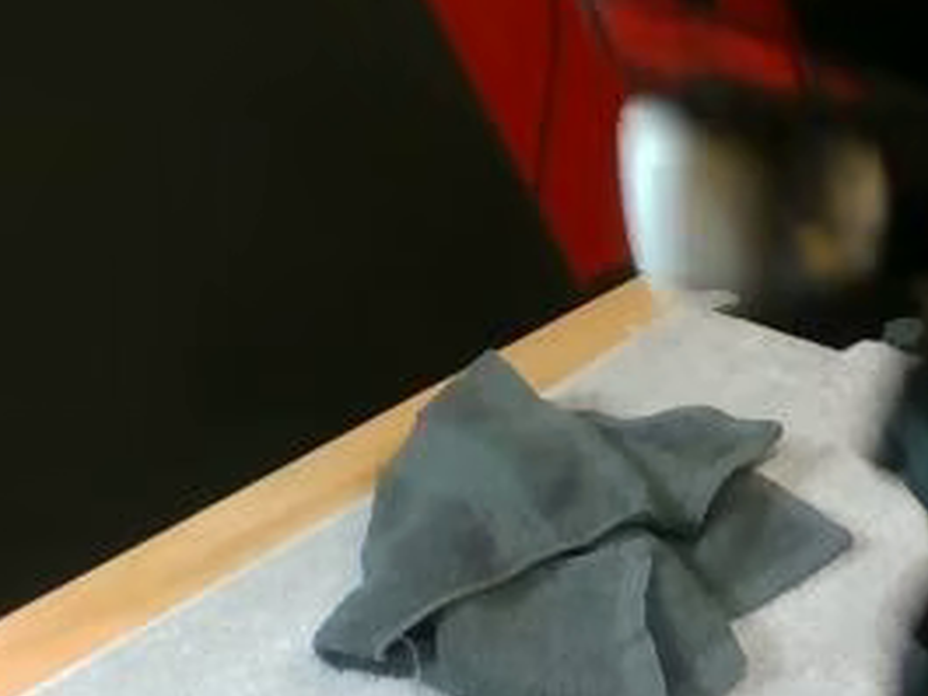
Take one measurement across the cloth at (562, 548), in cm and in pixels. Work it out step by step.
Real span ≈ 15.0 cm
Endpoints: (377, 504), (768, 598)
Span in pixels = √((768 − 377)² + (598 − 504)²) = 402 px
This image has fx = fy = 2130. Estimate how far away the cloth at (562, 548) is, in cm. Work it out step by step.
Depth = focal length × real span / span in pixels = 2130 × 15.0 / 402 = 79.5 cm
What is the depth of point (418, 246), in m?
1.557
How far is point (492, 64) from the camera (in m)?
1.551
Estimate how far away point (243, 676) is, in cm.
74.2
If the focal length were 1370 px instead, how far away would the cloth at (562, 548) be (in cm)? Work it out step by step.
Depth = focal length × real span / span in pixels = 1370 × 15.0 / 402 = 51.1 cm
